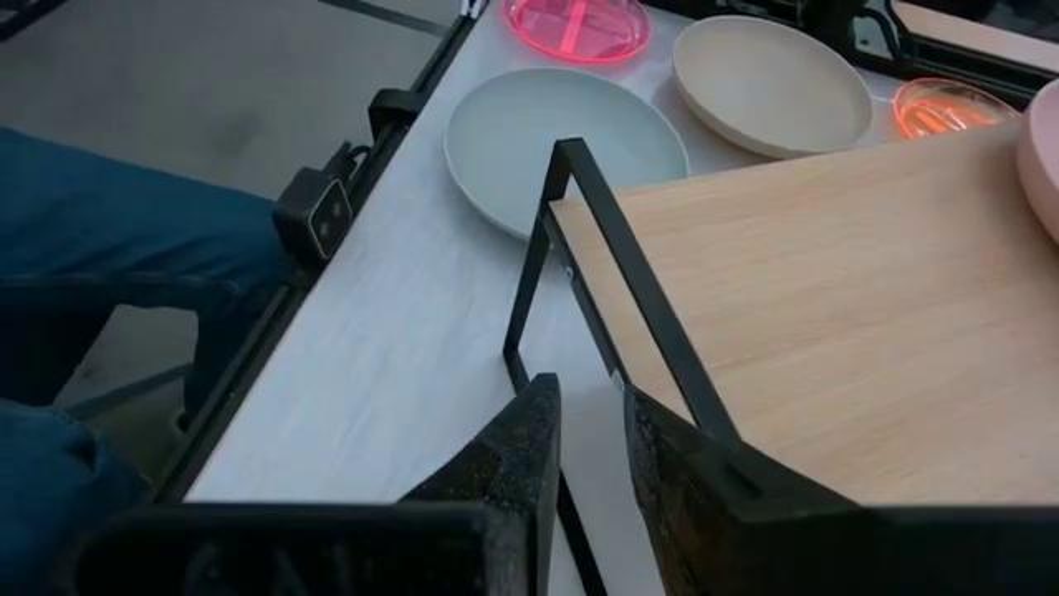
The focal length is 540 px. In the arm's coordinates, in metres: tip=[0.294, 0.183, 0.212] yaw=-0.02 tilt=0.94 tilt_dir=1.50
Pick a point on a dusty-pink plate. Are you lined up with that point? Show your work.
Dusty-pink plate: pixel (1028, 154)
Spot straight below the gripper: (549, 477)
Error right in the picture ≈ 0.229 m
Error up in the picture ≈ 0.154 m
Picture right, in the arm's axes = (cos(yaw), sin(yaw)) = (cos(-0.02), sin(-0.02)) = (1.000, -0.020)
Picture up, in the arm's axes = (-sin(yaw), cos(yaw)) = (0.020, 1.000)
Move = error right × picture right + error up × picture up = 0.229 × (1.000, -0.020) + 0.154 × (0.020, 1.000) = (0.232, 0.149) m
New position = tip + move = (0.294, 0.183) + (0.232, 0.149) = (0.526, 0.332) m
Distance to move = √(0.232² + 0.149²) = 0.276 m
Lined up (within 0.02 m)? 0.276 ≥ 0.02, so no
